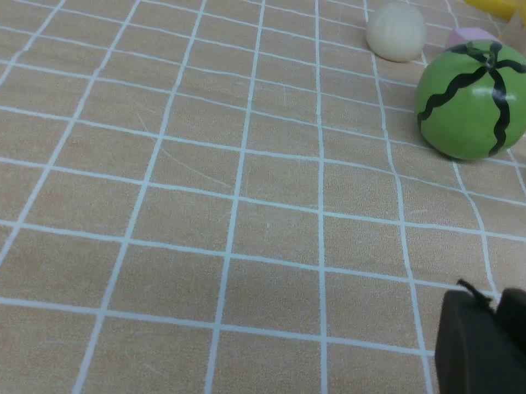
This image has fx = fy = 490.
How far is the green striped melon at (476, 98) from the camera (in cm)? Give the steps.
Real size ≈ 7.2 cm
Opposite edges: (476, 41), (476, 158)
Size in pixels = 158 − 41 = 117 px
Depth = focal length × real size ÷ size in pixels = 490 × 7.2 ÷ 117 = 30.2 cm
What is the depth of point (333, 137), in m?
0.324
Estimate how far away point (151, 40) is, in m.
0.354
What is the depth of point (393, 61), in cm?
41.4
